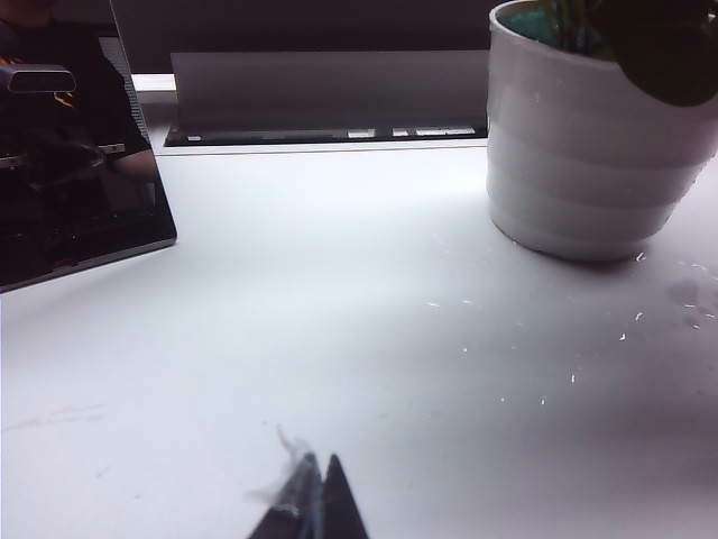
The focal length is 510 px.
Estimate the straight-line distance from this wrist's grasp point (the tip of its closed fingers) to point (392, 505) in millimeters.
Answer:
130

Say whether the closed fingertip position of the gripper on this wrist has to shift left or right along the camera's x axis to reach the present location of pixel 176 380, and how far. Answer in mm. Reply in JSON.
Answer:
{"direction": "left", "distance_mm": 87}

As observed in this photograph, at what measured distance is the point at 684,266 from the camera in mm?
342

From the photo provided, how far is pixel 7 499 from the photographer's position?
0.679 ft

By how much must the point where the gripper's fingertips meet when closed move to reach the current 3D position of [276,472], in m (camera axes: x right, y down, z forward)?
(-0.030, 0.049, 0.125)

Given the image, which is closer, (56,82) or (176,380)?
(176,380)

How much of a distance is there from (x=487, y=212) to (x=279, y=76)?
0.903 ft

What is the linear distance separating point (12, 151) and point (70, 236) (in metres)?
0.056

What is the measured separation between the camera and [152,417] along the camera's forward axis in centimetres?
24.0

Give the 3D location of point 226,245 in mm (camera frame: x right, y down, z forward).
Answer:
(-97, -17, 348)

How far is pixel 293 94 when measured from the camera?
0.537 metres

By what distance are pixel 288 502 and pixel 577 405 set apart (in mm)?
206

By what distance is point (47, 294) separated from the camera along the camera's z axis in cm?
30.4

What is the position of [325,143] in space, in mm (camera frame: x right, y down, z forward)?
(-40, -120, 479)

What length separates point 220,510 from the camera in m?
0.207

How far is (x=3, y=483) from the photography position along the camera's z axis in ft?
0.696

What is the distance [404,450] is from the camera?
22.9cm

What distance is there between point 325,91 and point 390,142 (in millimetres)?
108

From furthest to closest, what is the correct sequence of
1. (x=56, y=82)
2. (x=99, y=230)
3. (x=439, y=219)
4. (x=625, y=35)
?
1. (x=439, y=219)
2. (x=99, y=230)
3. (x=56, y=82)
4. (x=625, y=35)

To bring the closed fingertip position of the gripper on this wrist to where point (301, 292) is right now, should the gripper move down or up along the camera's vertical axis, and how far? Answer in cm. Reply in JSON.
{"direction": "up", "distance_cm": 2.5}

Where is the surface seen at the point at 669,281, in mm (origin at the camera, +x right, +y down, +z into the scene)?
(193, 7, 329)

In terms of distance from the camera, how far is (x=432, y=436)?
235 mm

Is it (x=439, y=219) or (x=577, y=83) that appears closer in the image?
(x=577, y=83)

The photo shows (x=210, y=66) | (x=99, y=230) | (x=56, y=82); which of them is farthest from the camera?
(x=210, y=66)

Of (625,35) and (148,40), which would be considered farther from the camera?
(148,40)

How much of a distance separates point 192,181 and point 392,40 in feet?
0.897

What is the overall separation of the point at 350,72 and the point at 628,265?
339 mm
